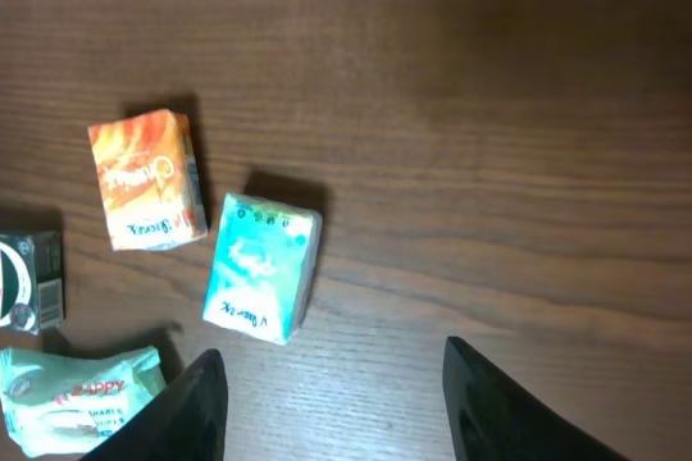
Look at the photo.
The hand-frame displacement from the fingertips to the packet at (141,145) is 0.10 m left, 0.02 m up and 0.15 m forward.
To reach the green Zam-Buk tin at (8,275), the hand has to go left.
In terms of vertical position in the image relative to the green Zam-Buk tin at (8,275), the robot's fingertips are further down.
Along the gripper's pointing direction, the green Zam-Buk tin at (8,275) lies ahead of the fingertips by 0.15 m.
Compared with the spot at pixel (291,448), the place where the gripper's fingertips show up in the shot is higher.
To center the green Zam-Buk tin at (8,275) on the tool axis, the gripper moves 0.20 m left and 0.06 m down.
